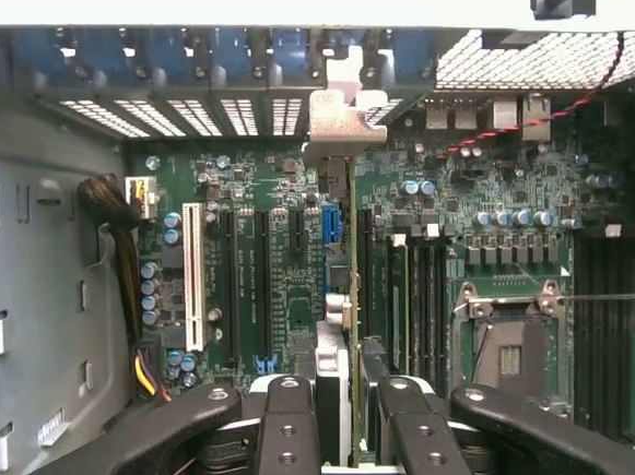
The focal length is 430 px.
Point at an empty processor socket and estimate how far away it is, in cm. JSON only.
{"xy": [508, 351], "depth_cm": 27.4}
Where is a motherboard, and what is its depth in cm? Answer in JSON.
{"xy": [279, 249], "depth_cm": 26.4}
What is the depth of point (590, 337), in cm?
27.9
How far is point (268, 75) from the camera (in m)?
0.152
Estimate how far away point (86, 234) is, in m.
0.206
